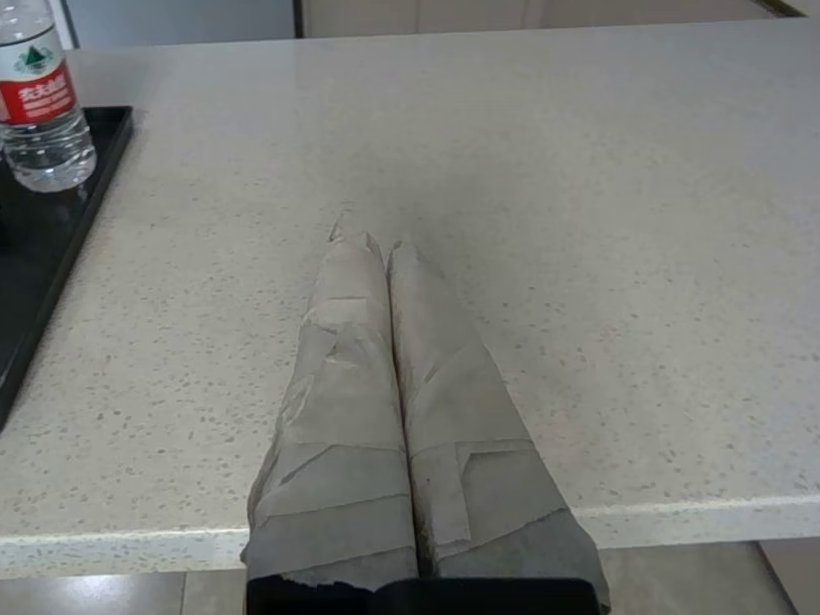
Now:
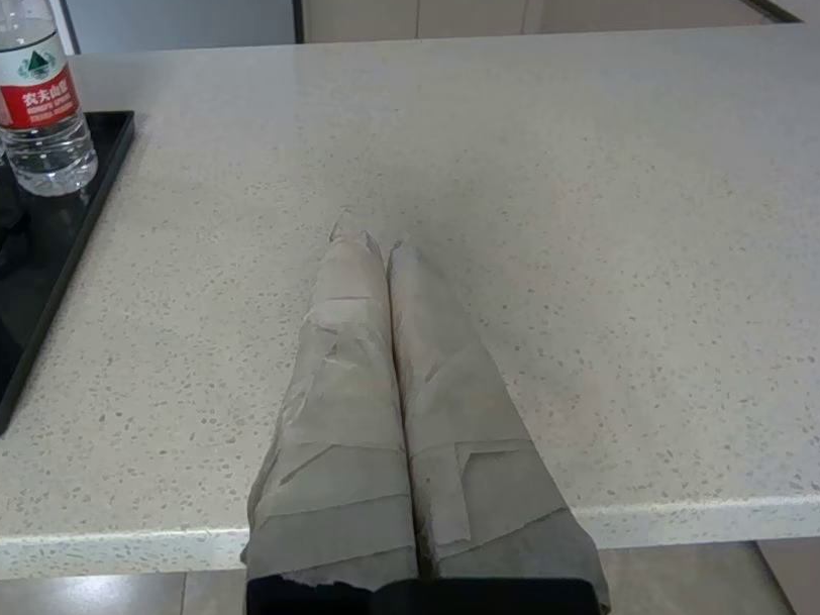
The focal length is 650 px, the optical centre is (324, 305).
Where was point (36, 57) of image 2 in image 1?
[33, 51]
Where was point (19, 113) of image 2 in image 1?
[16, 108]
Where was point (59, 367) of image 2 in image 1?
[56, 365]
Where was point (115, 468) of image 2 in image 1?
[113, 467]
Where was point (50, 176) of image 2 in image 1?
[49, 172]
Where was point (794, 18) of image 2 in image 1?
[797, 12]
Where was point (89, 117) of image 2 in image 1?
[87, 112]
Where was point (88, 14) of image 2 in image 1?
[87, 9]
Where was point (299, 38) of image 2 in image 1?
[298, 33]
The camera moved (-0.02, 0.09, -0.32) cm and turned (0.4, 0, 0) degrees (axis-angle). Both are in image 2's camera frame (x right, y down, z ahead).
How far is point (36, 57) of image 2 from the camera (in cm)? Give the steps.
In image 1: (33, 51)
Lens distortion: small
With the camera's turn undone = (33, 51) rotated by (-0.4, 0, 0) degrees = (34, 56)
Shift in x = 34 − 36 = -2 px, too small to triangulate
Depth ≈ 44.7 cm
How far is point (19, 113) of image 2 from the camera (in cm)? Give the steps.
In image 1: (16, 108)
Lens distortion: small
With the camera's turn undone = (16, 108) rotated by (-0.4, 0, 0) degrees = (17, 113)
Shift in x = 17 − 19 = -2 px, too small to triangulate
Depth ≈ 46.8 cm
